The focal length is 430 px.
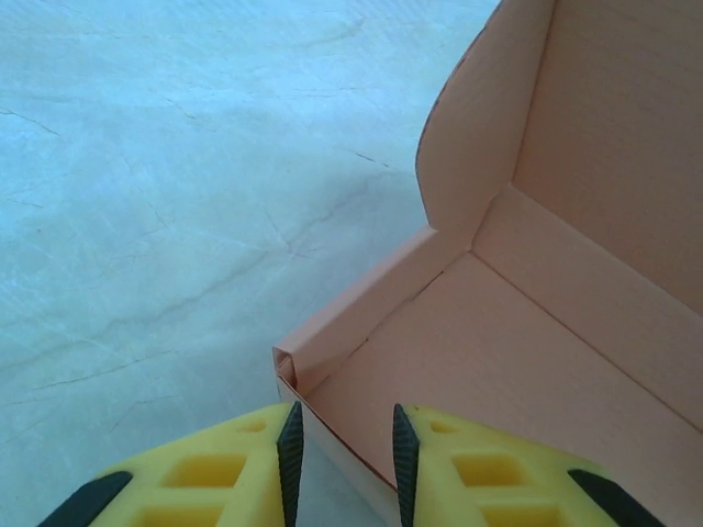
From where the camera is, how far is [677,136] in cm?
10.6

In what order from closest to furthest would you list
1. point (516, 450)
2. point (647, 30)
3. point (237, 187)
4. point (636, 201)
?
1. point (516, 450)
2. point (647, 30)
3. point (636, 201)
4. point (237, 187)

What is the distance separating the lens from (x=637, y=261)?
0.134 meters

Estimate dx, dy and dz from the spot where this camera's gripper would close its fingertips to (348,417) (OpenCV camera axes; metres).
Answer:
(0.000, 0.015, 0.048)

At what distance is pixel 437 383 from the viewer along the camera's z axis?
15.1cm

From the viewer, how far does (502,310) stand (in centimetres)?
17.1

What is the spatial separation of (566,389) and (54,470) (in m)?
0.168

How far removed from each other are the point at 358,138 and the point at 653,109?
13.8 centimetres

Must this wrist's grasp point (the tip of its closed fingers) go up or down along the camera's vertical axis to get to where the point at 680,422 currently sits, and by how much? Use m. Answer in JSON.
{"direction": "down", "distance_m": 0.021}

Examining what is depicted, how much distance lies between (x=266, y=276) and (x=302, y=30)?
0.631ft

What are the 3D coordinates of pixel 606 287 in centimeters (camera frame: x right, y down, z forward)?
(9.0, 0.8, 14.7)

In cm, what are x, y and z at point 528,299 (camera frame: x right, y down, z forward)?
(7.5, 1.4, 17.5)

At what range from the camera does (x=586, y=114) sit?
11.9 centimetres

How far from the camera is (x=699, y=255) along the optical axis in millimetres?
118

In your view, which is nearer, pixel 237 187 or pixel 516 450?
pixel 516 450

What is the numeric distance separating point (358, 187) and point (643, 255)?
0.116 m

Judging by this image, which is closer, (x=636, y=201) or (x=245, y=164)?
(x=636, y=201)

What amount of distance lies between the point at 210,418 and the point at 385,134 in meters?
0.161

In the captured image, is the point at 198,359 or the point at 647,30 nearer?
the point at 647,30

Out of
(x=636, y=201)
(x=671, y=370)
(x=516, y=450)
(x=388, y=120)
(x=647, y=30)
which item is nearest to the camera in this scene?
(x=516, y=450)

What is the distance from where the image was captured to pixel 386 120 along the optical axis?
23.4 cm

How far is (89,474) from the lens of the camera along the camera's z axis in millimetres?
125

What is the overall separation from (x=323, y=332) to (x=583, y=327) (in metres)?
0.101

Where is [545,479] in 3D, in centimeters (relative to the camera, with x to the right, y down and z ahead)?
(2.8, 3.0, 6.0)

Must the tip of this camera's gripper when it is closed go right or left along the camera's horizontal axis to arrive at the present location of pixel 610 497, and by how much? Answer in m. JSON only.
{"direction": "right", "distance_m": 0.034}

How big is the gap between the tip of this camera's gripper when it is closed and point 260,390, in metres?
0.059

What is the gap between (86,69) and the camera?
0.234m
